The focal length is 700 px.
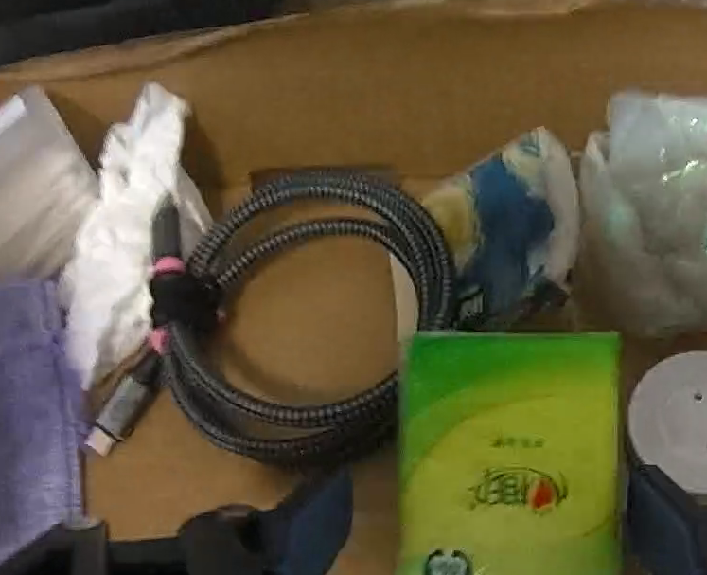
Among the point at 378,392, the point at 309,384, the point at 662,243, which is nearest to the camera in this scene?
the point at 662,243

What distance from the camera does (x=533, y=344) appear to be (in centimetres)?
15.7

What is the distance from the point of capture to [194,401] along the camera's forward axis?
193mm

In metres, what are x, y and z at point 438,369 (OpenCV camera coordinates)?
(0.019, 0.019, 0.161)

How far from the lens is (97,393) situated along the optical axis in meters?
0.217

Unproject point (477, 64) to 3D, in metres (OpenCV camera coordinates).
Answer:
(0.033, -0.062, 0.187)

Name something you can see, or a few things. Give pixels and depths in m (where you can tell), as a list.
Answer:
- green tissue pack (509, 474): 0.144 m
- round white puck (702, 421): 0.157 m
- cardboard box (394, 47): 0.192 m
- blue-and-white wrapper (519, 216): 0.175 m
- coiled braided cable (299, 319)

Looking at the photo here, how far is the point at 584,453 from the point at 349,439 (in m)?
0.063

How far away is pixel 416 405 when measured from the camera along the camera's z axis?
15.7 centimetres

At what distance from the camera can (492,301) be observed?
0.176 metres

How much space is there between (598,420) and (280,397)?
9.5cm

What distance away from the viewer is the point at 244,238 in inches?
9.03

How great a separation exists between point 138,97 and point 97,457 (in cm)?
11.8

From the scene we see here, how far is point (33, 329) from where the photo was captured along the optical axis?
0.224 m

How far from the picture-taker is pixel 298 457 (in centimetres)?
18.1

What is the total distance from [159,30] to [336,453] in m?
0.180

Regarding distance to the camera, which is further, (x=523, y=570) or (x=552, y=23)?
(x=552, y=23)

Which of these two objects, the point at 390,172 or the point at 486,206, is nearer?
the point at 486,206
